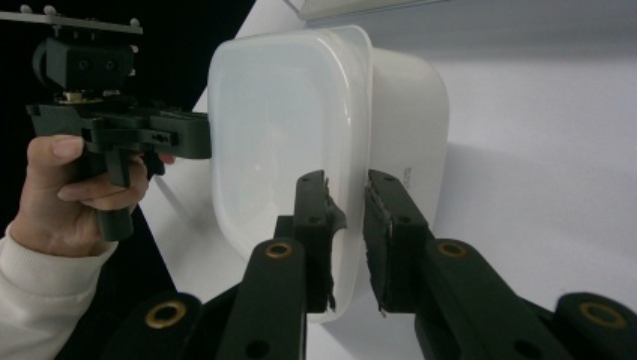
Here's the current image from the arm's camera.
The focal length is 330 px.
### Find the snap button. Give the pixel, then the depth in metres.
I'd need a view that shows the snap button, and this one doesn't.

### Does pixel (428, 152) lie beyond 0.08 metres of the camera? Yes or no?
yes

### I need to know: is the container at (301, 113) over 0.28 metres from the camera? Yes or no?
no

### Pixel (469, 171) is how far from pixel (529, 231) in metres?
The distance separating pixel (529, 231) and pixel (469, 171) is roughly 0.041 metres.

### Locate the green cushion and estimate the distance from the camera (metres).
This image doesn't seem to have a green cushion in it.

